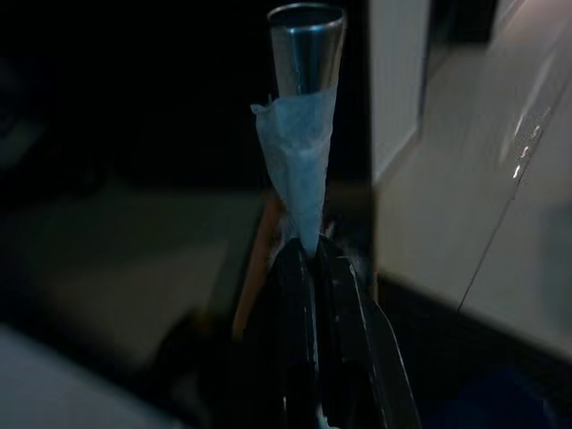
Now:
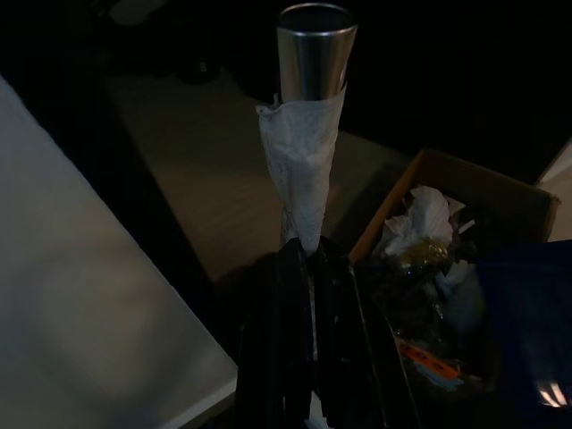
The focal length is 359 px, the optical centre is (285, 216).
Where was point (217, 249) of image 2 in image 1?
[146, 347]
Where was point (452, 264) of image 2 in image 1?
hidden
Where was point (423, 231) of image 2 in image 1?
hidden
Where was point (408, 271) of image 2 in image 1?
hidden
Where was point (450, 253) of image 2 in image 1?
hidden
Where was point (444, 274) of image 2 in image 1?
hidden
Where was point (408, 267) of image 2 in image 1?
hidden
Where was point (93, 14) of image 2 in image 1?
out of view
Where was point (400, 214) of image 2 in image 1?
hidden
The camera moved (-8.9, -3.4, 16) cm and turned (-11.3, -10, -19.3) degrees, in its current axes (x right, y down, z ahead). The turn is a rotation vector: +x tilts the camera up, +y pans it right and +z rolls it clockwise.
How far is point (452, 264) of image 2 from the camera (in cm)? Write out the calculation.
In image 1: hidden, so can't triangulate
Estimated depth ≈ 61.1 cm
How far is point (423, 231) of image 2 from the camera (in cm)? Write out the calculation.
In image 1: hidden, so can't triangulate
Estimated depth ≈ 63.4 cm
